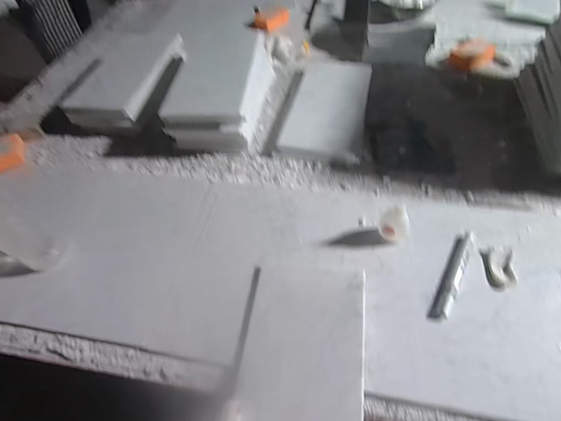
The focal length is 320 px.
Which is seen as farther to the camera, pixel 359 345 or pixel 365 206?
pixel 365 206

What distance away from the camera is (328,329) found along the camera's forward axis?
41.2 cm

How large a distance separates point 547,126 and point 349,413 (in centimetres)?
63.6

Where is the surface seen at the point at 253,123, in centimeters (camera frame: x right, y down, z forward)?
(-5.9, -19.1, 69.8)

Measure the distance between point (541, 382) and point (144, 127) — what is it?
0.789 metres

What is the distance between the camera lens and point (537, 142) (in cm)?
62.8

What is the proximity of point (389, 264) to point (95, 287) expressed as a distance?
45.4cm

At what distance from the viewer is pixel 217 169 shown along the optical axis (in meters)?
0.632

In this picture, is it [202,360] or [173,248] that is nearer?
[202,360]

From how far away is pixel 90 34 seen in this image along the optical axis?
1.067 metres

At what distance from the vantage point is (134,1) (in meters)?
1.201

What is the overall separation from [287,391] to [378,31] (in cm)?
79.8

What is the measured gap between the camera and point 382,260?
478mm

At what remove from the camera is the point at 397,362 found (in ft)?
1.327

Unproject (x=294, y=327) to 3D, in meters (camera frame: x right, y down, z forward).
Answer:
(0.020, 0.157, 0.424)

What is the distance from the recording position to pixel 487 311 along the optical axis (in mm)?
424

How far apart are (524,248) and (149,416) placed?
1.105 metres

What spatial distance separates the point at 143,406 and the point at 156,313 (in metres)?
0.737

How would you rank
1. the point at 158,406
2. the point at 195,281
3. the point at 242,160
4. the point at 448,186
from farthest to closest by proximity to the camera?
the point at 158,406 > the point at 242,160 > the point at 448,186 > the point at 195,281

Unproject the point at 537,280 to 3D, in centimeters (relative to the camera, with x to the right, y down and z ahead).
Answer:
(36.3, 9.9, 44.3)

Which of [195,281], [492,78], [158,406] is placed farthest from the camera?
[158,406]

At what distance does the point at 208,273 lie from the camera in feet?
1.644
